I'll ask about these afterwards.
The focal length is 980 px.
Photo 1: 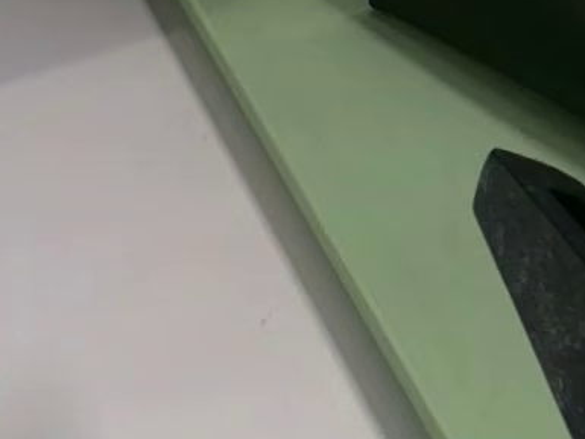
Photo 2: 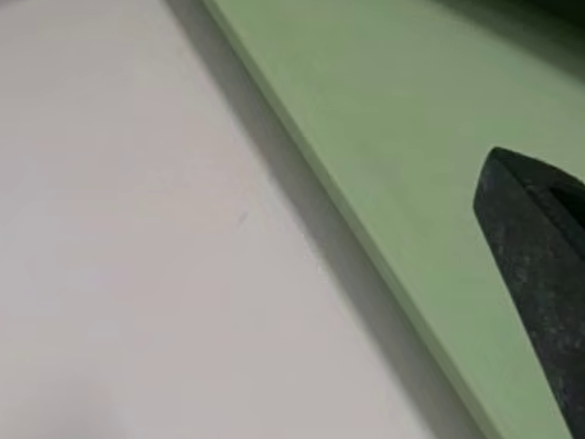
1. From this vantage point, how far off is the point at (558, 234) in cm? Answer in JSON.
{"result_cm": 11.2}
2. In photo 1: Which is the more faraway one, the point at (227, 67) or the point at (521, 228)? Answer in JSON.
{"result": "point at (227, 67)"}
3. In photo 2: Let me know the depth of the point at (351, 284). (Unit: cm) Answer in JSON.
{"result_cm": 26.4}
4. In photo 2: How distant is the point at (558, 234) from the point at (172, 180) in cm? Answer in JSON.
{"result_cm": 17.6}
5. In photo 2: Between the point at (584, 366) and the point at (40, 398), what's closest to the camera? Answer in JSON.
{"result": "point at (584, 366)"}
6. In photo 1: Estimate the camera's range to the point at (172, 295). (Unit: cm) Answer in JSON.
{"result_cm": 26.8}
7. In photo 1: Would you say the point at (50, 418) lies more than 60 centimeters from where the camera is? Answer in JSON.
{"result": false}
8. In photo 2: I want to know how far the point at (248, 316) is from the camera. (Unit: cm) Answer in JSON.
{"result_cm": 25.6}
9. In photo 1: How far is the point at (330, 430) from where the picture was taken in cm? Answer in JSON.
{"result_cm": 25.3}
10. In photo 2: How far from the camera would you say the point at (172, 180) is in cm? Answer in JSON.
{"result_cm": 27.6}
